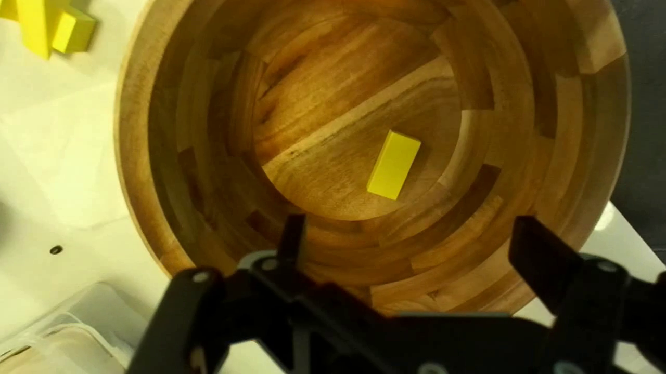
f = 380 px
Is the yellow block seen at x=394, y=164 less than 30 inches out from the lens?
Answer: yes
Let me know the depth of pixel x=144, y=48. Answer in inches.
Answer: 7.8
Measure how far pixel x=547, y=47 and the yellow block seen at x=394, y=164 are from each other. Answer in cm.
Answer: 14.8
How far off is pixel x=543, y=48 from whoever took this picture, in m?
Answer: 0.246
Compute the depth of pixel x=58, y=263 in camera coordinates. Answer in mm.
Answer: 403
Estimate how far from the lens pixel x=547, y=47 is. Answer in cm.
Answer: 24.2
